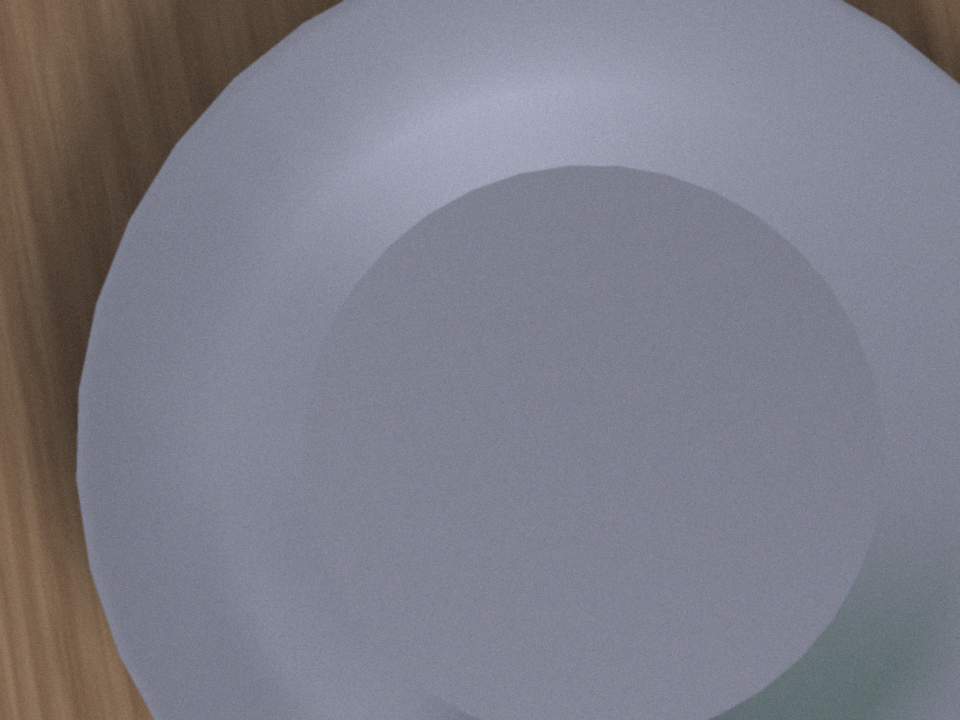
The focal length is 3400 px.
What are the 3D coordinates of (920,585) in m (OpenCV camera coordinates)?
(0.101, 0.051, 0.775)

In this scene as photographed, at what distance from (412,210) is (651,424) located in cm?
7.5

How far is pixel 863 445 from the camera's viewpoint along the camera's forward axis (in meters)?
0.785

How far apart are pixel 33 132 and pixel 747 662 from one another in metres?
0.208

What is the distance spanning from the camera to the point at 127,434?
77.0cm

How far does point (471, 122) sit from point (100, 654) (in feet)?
0.493

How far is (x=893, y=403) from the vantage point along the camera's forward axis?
786mm

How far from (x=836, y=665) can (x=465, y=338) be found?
0.373 feet

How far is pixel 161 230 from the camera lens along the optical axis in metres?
0.776

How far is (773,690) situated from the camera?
775 millimetres

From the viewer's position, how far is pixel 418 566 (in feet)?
2.561

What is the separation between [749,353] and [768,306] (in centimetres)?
1.2

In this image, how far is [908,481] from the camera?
2.565 feet

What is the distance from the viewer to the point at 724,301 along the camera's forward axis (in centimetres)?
79.1

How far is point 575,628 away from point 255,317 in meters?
0.103

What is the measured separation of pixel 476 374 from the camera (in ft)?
2.585

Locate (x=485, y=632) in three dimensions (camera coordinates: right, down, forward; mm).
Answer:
(1, 62, 778)

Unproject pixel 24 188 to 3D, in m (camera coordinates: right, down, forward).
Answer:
(-0.107, -0.040, 0.799)
